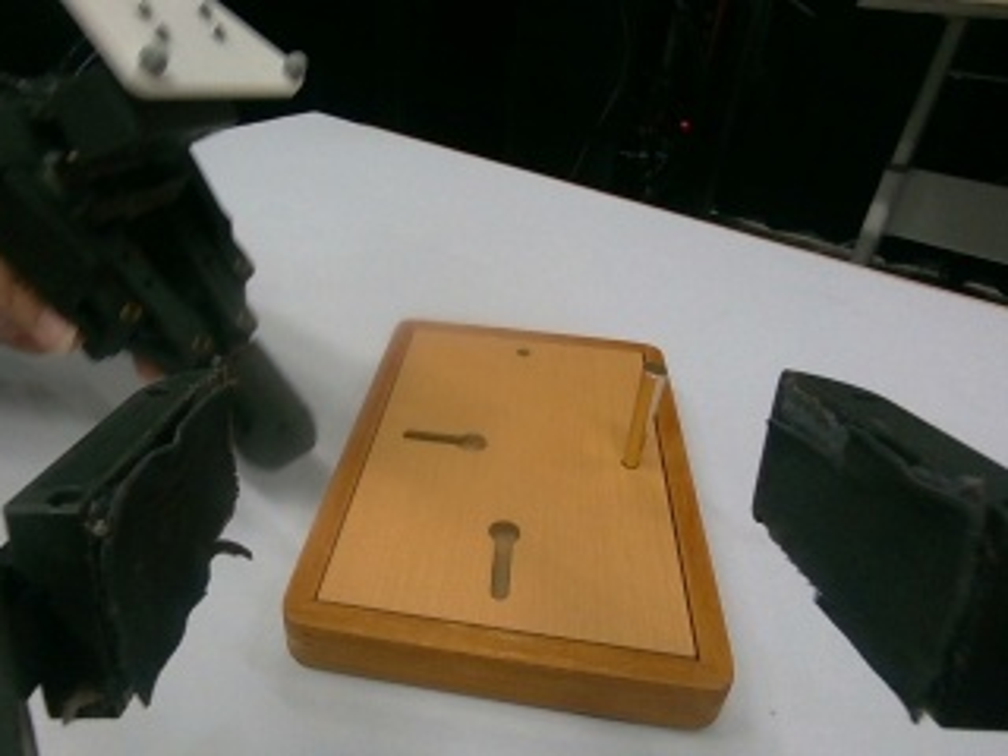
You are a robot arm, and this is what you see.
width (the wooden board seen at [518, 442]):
0.120 m
